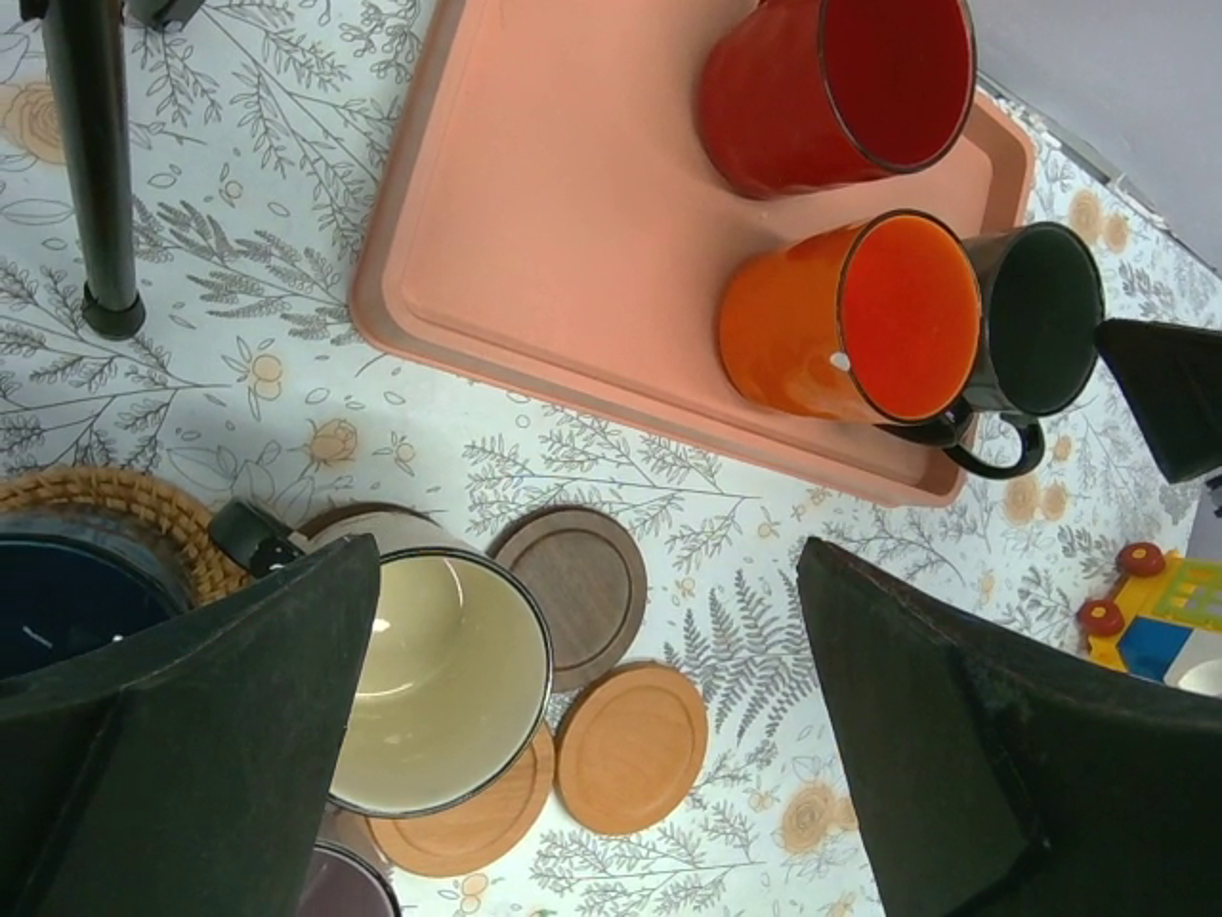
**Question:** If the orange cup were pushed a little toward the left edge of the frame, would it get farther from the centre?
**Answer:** no

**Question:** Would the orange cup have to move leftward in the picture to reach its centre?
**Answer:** yes

